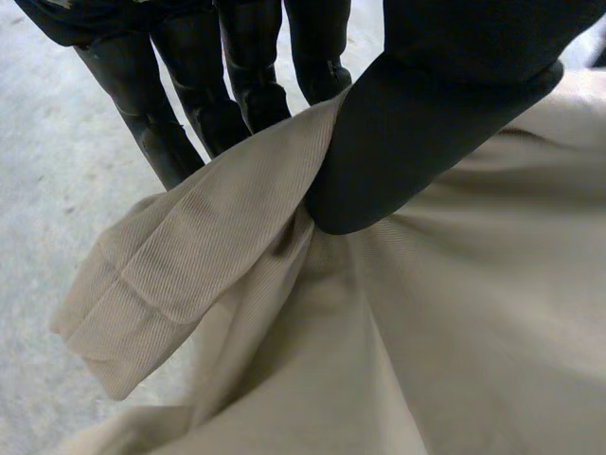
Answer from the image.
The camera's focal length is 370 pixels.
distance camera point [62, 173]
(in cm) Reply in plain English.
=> Seen from the camera, point [62, 173] lies at a depth of 55.4 cm.
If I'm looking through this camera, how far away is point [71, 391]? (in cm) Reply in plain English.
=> From where the picture was taken, point [71, 391] is about 51.5 cm away.
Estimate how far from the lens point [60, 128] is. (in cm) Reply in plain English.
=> The camera is separated from point [60, 128] by 56.3 cm.
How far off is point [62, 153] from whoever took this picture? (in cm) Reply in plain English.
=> Point [62, 153] lies at roughly 55.8 cm from the camera.
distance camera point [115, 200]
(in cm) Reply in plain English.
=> The depth of point [115, 200] is 58.6 cm.
